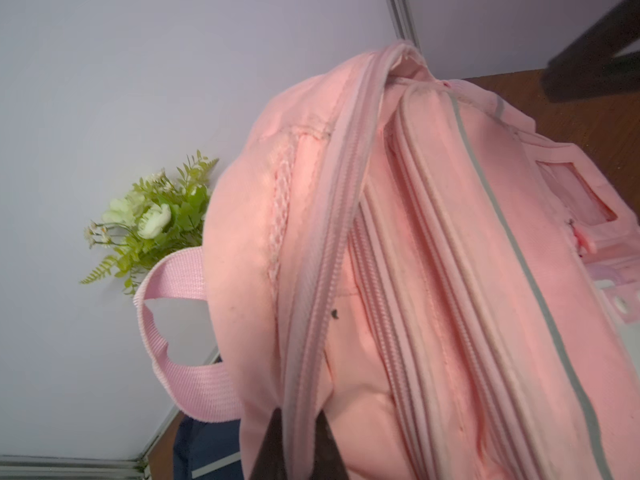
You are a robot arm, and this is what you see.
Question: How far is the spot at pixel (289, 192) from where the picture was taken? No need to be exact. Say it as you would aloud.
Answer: Nine centimetres

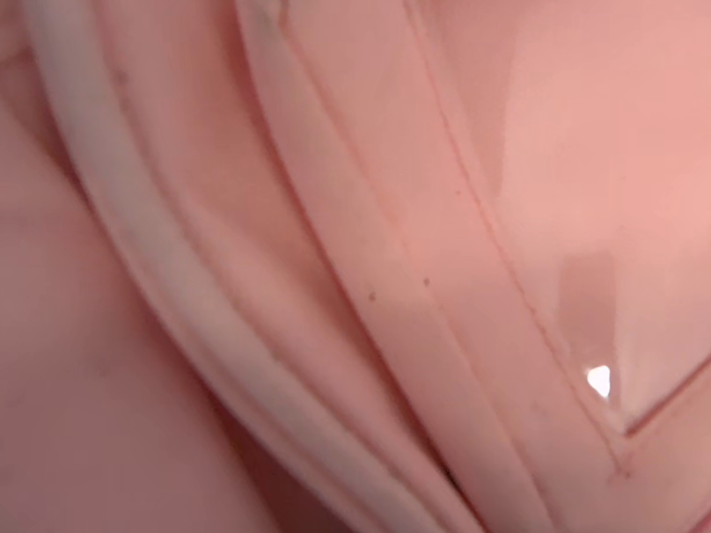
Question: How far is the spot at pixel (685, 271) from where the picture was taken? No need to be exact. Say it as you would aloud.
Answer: Ten centimetres

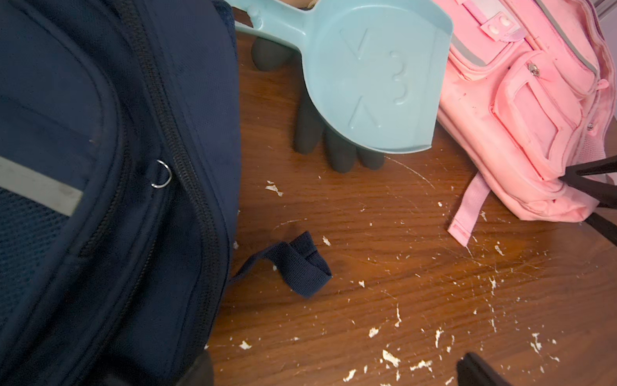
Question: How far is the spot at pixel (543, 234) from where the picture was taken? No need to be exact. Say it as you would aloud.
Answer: Thirty centimetres

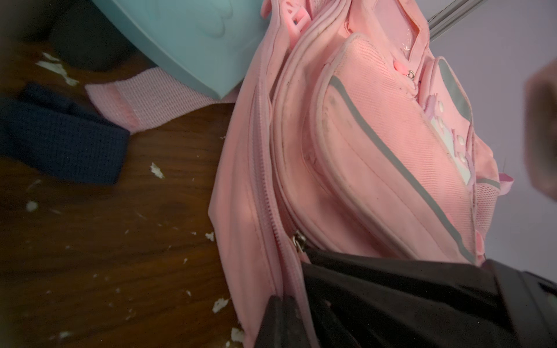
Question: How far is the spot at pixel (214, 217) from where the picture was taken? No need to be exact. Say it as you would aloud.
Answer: Ten centimetres

